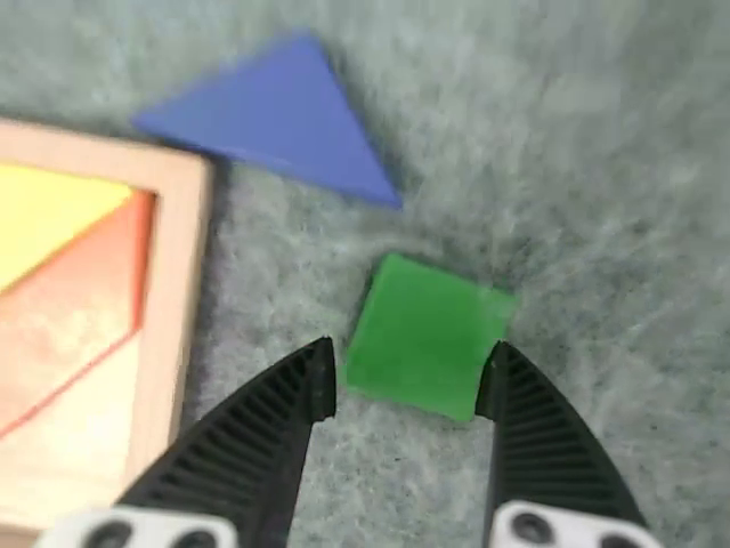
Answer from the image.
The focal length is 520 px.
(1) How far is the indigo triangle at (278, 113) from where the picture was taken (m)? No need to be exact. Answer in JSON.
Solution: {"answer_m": 0.13}
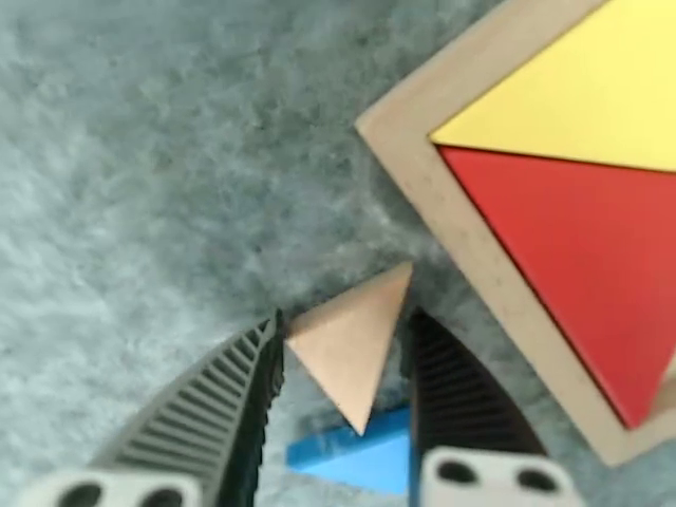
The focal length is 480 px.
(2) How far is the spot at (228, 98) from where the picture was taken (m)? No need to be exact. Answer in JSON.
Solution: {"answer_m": 0.09}
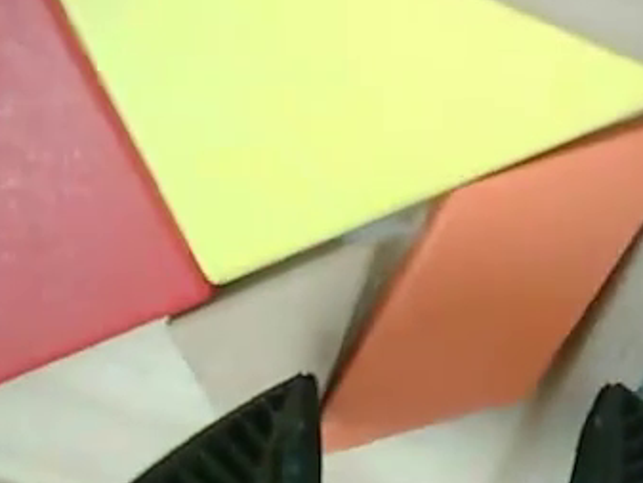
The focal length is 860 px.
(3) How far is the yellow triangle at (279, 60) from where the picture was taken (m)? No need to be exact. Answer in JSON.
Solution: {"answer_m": 0.12}
